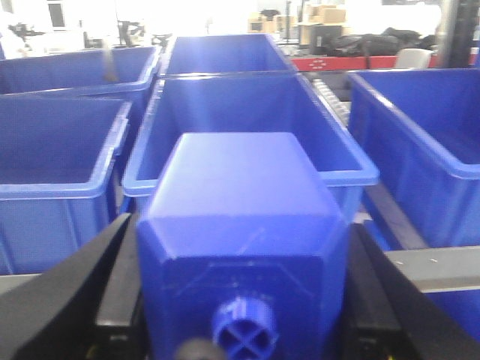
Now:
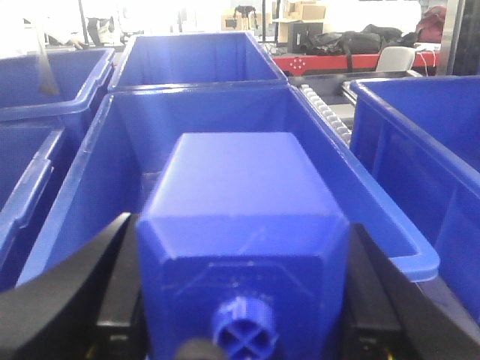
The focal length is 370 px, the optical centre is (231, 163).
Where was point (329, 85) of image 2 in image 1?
[341, 80]
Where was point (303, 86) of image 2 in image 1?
[316, 80]
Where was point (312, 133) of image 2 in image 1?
[311, 111]
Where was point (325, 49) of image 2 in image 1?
[345, 51]
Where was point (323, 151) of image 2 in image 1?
[318, 123]
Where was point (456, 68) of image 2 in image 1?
[450, 65]
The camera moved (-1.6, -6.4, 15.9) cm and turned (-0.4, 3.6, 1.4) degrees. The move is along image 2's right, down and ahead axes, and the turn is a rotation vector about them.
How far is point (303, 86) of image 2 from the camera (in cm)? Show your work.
Same point in image 1: (316, 80)
Lens distortion: small
Without the rotation = (316, 80) rotated by (0.4, -3.6, -1.4) degrees = (290, 77)
Parallax in x = 290 - 303 = -13 px
Pixels from centre = 290 - 231 = 59 px
Depth = (focal length × move right - pixels from centre × move ahead) / parallax = (370 × (-1.6) - 59 × 15.9) / (-13) = (-592 - 938.1) / (-13) = -1530.1 / (-13) = 117.7 cm
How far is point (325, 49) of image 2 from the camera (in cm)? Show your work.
Same point in image 1: (345, 51)
Lens distortion: small
Without the rotation = (345, 51) rotated by (0.4, -3.6, -1.4) degrees = (317, 48)
Parallax in x = 317 - 325 = -8 px, too small to triangulate
Depth by eye ≈ 262.6 cm
